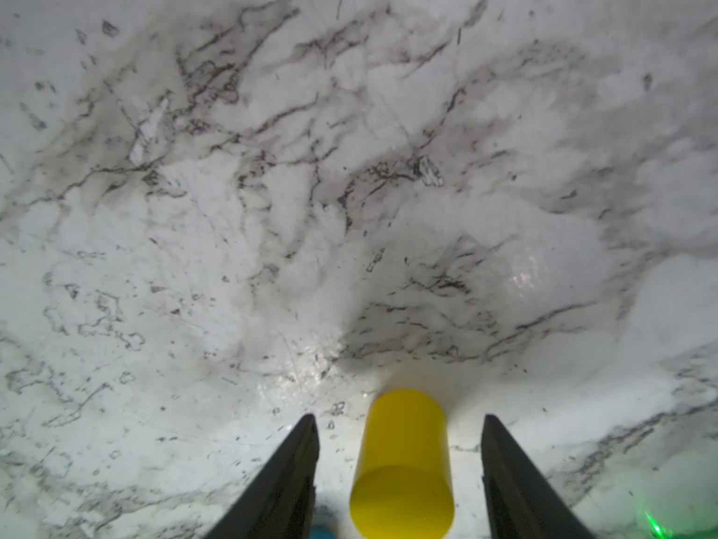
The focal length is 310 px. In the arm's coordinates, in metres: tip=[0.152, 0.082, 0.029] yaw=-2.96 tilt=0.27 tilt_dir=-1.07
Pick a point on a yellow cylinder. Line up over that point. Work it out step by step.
Yellow cylinder: at (401, 498)
Going straight down, the gripper lands at: (398, 433)
Error right in the image ~ 0.001 m
Error up in the image ~ -0.014 m
Image right, in the arm's axes = (cos(yaw), sin(yaw)) = (cos(-2.96), sin(-2.96)) = (-0.984, -0.181)
Image up, in the arm's axes = (-sin(yaw), cos(yaw)) = (0.181, -0.984)
Move = error right * image right + error up * image up = 0.001 * (-0.984, -0.181) + (-0.014) * (0.181, -0.984) = (-0.004, 0.014) m
Goal = tip + move = (0.152, 0.082) + (-0.004, 0.014) = (0.148, 0.096) m
Distance to move = sqrt((-0.004)**2 + 0.014**2) = 0.015 m
Lined up to begin with (within 0.02 m)? 0.015 < 0.02, so yes
